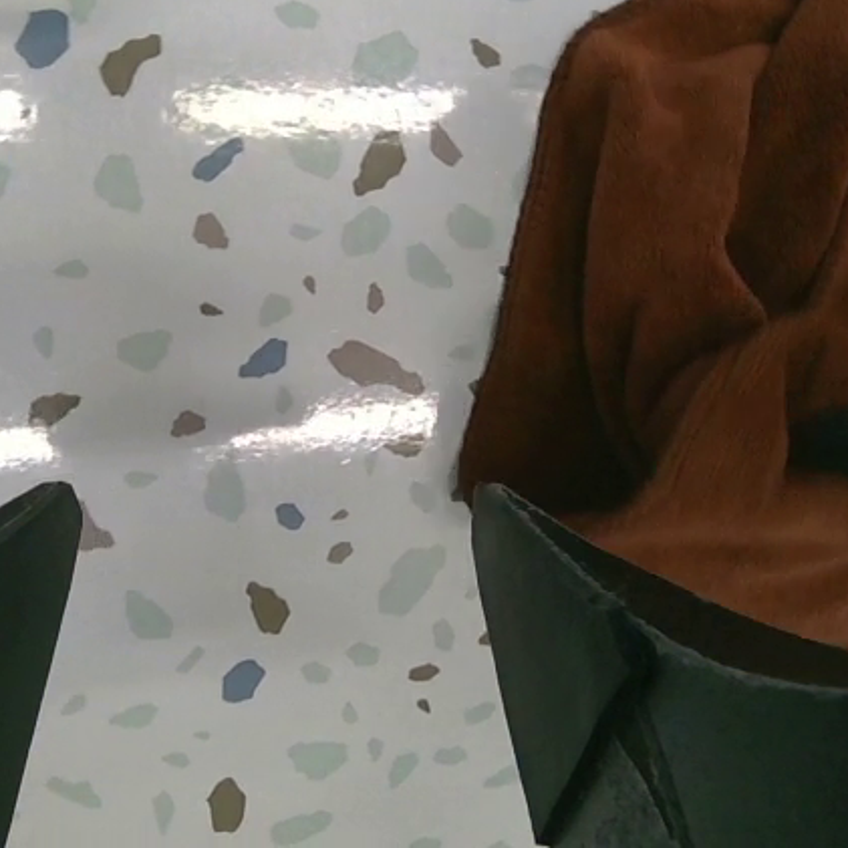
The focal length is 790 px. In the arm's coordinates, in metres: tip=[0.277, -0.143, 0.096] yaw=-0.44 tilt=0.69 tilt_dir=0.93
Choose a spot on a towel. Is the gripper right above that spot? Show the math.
Towel: pixel (730, 258)
Going straight down, the gripper lands at: (236, 406)
Gap right in the picture ≈ 0.146 m
Gap up in the picture ≈ 0.044 m
Picture right, in the arm's axes = (cos(yaw), sin(yaw)) = (cos(-0.44), sin(-0.44)) = (0.905, -0.426)
Picture up, in the arm's axes = (-sin(yaw), cos(yaw)) = (0.426, 0.905)
Move = gap right × picture right + gap up × picture up = 0.146 × (0.905, -0.426) + 0.044 × (0.426, 0.905) = (0.151, -0.022) m
New position = tip + move = (0.277, -0.143) + (0.151, -0.022) = (0.428, -0.165) m
Length of the move = √(0.151² + (-0.022)²) = 0.153 m
Lined up (within 0.02 m)? 0.153 ≥ 0.02, so no
